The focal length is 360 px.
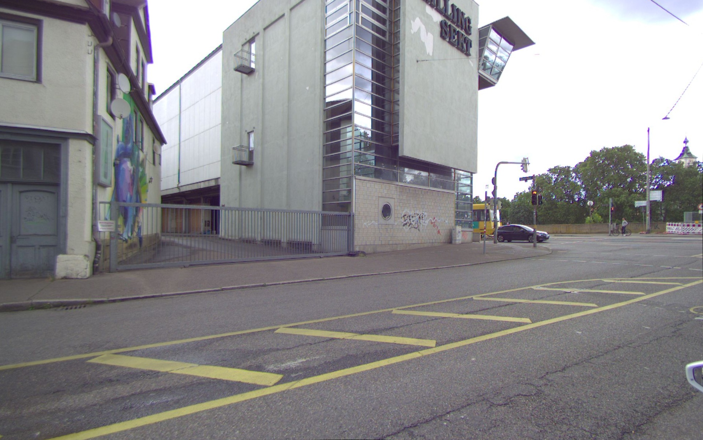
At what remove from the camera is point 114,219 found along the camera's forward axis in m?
12.8

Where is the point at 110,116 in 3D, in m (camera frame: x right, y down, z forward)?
(-8.25, -3.44, 12.21)

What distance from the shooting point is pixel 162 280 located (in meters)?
9.19

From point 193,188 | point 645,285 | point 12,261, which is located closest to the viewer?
point 645,285

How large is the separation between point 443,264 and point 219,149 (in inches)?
820

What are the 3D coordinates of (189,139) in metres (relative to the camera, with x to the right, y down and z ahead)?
(-16.48, -7.96, 36.09)

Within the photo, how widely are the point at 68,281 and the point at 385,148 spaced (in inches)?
608

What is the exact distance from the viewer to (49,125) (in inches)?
362

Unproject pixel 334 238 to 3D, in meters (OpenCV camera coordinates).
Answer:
(-0.99, 0.79, 18.27)

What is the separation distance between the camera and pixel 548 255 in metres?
15.2

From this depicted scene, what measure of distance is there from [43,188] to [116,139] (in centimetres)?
424

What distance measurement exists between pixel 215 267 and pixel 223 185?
676 inches

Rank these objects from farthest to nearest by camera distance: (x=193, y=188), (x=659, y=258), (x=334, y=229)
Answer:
(x=193, y=188) > (x=334, y=229) > (x=659, y=258)

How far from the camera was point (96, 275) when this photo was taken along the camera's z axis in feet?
30.9

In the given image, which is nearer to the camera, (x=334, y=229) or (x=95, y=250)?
(x=95, y=250)

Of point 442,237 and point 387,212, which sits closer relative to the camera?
point 387,212

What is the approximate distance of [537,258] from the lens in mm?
14287

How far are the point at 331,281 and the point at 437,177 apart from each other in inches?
600

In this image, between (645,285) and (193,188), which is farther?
(193,188)

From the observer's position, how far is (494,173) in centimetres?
2646

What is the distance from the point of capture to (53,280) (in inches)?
341

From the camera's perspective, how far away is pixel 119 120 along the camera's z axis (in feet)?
44.1

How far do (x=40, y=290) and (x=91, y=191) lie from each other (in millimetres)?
3390
